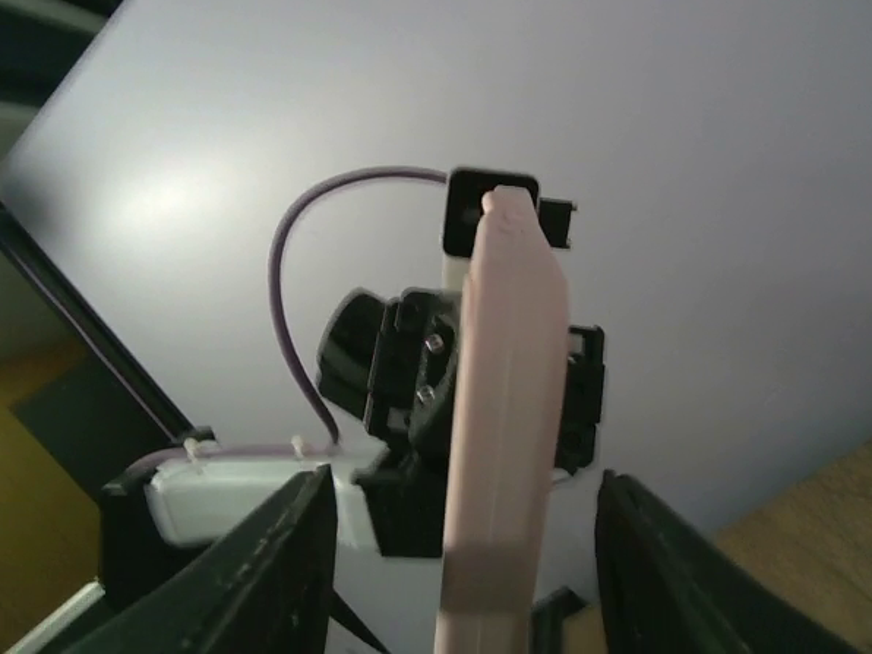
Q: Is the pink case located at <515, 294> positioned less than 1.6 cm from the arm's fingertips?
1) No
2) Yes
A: 1
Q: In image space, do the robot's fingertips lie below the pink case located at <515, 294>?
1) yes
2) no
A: 1
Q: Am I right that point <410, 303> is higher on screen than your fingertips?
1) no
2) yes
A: 2
